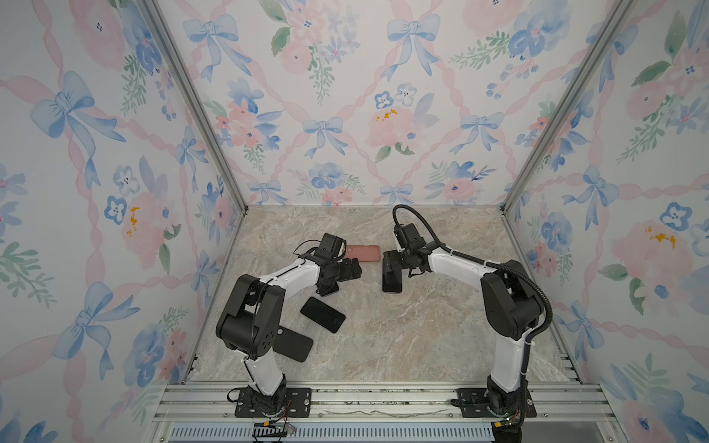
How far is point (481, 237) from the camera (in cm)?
113.1
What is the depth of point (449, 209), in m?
1.24
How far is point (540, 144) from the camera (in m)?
1.00
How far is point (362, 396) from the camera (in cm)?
77.6
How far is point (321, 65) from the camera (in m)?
0.83
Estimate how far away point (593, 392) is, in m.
0.80
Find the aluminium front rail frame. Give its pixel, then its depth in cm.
(399, 407), 75.9 cm
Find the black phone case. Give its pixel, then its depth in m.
(297, 346), 0.861 m
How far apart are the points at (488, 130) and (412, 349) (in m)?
0.80
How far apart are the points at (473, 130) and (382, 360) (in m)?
0.85
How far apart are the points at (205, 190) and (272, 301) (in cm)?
70.2
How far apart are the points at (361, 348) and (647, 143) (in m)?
0.91
